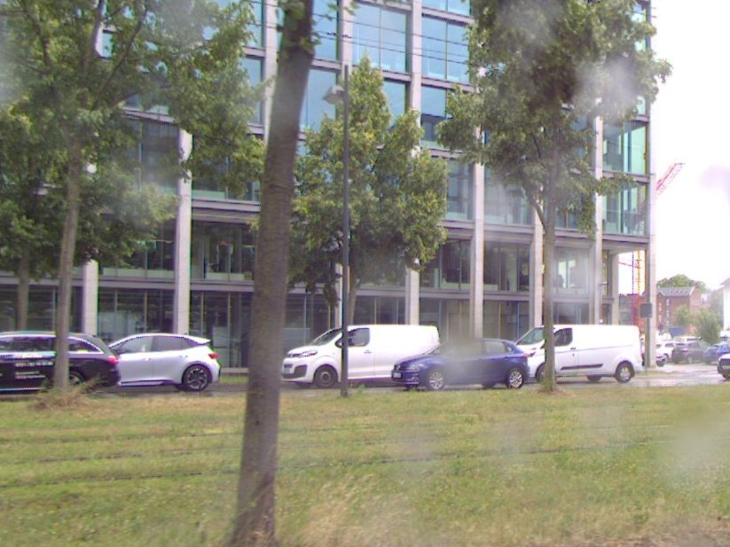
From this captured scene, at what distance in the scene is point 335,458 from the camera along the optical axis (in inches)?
334

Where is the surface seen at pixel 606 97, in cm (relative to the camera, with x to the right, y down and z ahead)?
(187, -131, 665)

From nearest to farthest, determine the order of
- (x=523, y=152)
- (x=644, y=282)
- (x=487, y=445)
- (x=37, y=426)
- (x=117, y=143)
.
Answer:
1. (x=487, y=445)
2. (x=37, y=426)
3. (x=117, y=143)
4. (x=523, y=152)
5. (x=644, y=282)

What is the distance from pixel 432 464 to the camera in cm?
831

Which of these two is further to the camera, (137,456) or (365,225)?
(365,225)

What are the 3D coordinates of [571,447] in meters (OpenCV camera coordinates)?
(2.27, 1.83, 9.31)

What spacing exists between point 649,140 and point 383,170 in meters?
25.1

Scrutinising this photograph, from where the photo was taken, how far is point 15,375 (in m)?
19.5

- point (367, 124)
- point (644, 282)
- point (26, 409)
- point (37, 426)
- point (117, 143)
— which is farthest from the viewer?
point (644, 282)

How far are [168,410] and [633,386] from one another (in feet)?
36.0

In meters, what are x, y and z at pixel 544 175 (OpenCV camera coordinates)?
(4.14, -2.17, 19.79)

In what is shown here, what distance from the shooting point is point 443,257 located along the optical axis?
4875 centimetres

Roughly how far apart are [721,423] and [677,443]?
2.25m

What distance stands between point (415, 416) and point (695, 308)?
210 ft

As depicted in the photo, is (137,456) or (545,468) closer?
(545,468)

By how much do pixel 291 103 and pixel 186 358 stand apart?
20201 millimetres

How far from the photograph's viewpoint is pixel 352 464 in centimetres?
823

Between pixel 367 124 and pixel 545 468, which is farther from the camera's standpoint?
pixel 367 124

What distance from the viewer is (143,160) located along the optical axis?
1657 centimetres

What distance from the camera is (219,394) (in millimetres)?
16231

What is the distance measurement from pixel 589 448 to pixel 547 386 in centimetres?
970

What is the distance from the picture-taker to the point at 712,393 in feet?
58.0

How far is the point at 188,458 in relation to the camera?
28.5ft
